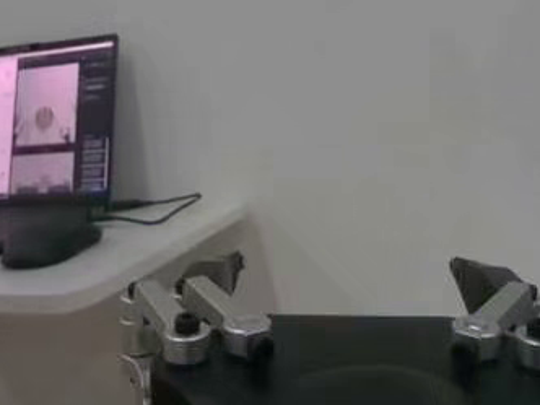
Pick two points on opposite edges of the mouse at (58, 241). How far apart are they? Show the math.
True size ≈ 9.5 cm
Edges: (3, 251), (101, 235)
Apparent size = √((101 - 3)² + (251 - 235)²) = 99 px
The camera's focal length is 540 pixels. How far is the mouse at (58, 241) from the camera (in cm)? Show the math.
Depth = focal length · true size / apparent size = 540 · 9.5 / 99 = 51.8 cm
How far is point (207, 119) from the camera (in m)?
0.758
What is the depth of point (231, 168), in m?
0.750
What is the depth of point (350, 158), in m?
0.704
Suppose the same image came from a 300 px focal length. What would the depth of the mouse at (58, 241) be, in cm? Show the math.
Depth = focal length · true size / apparent size = 300 · 9.5 / 99 = 28.8 cm
